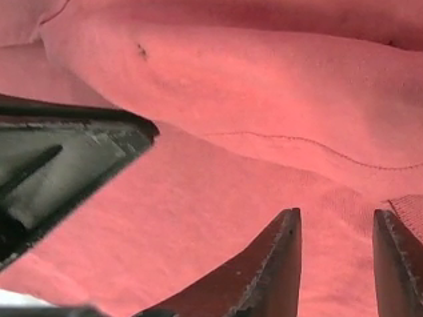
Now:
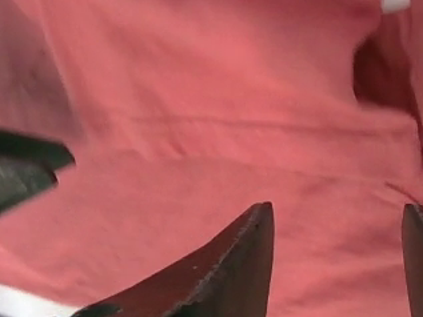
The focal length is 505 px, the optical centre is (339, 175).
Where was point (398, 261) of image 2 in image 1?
out of view
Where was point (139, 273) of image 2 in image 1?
hidden
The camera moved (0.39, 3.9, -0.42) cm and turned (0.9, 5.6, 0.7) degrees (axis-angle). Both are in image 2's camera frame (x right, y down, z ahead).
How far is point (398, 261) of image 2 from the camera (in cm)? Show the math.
Match in image 1: out of view, so can't triangulate
Depth by eye ~ 24.7 cm
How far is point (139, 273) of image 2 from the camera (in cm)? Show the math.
Match in image 1: hidden, so can't triangulate
Depth by eye ~ 34.4 cm
